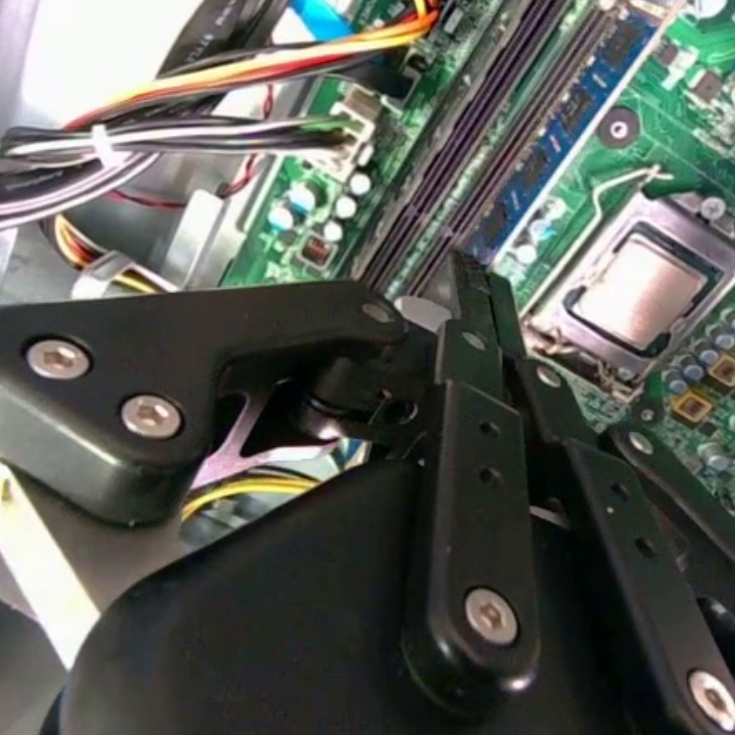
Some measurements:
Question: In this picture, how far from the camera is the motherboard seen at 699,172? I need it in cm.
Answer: 19.6

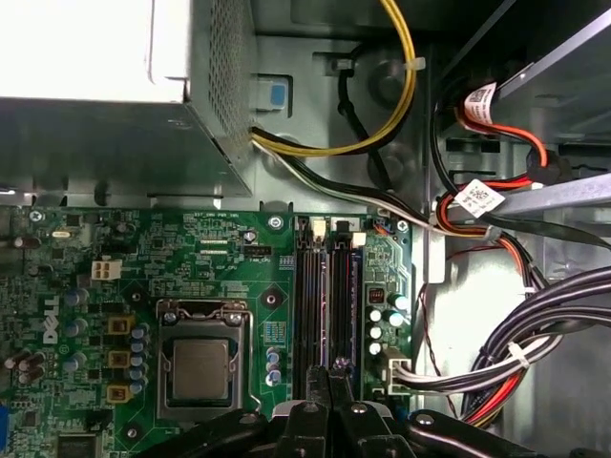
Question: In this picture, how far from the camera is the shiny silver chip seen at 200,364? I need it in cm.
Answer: 20.5

